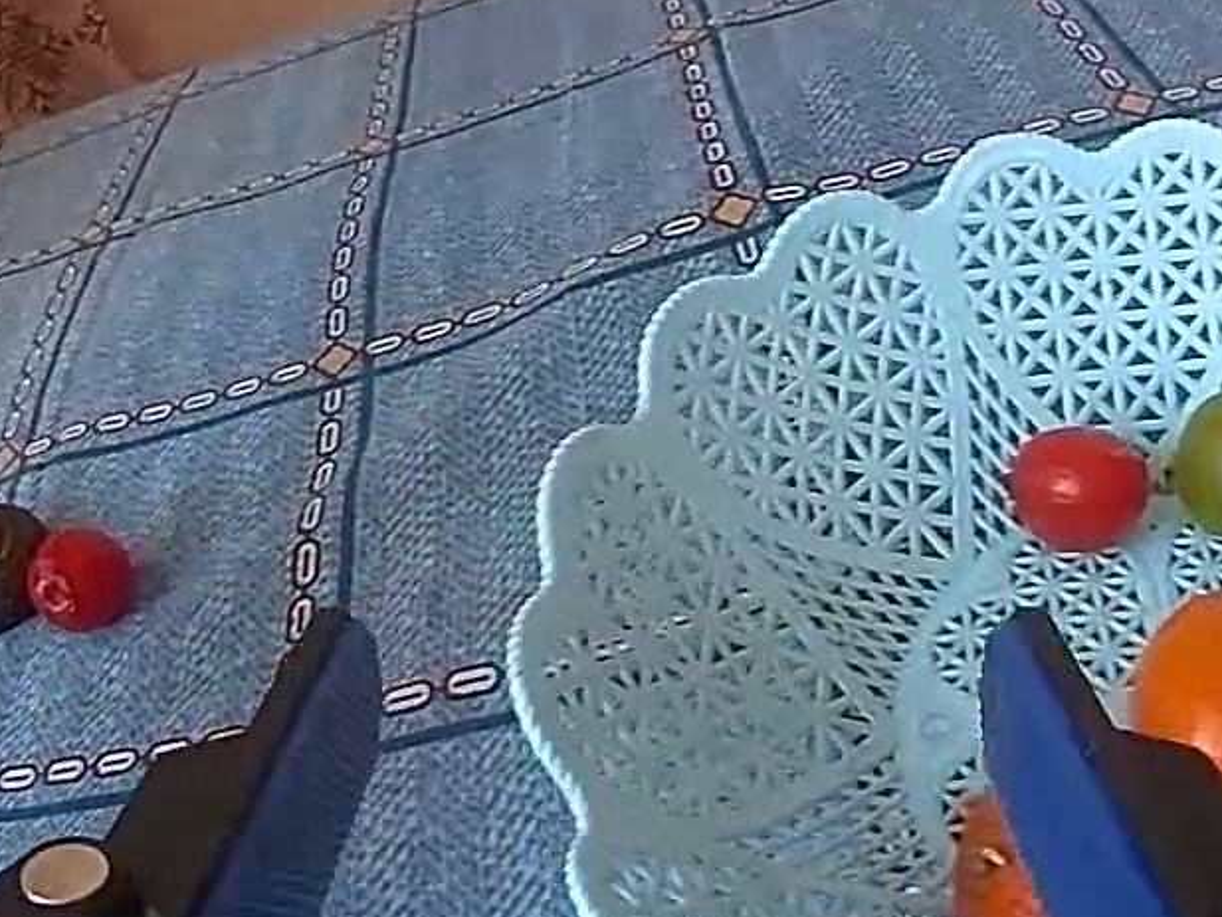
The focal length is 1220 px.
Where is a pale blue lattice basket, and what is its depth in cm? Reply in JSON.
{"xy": [777, 563], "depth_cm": 22.6}
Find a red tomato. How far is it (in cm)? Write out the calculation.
Position in the image: (1084, 482)
Opposite edges: (1080, 426), (1080, 549)
Apparent size = 549 - 426 = 123 px
Physical size ≈ 2.4 cm
Distance from the camera = focal length * physical size / apparent size = 1220 * 2.4 / 123 = 23.8 cm
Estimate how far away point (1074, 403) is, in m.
0.251
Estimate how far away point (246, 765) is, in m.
0.090
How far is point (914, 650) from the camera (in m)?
0.224
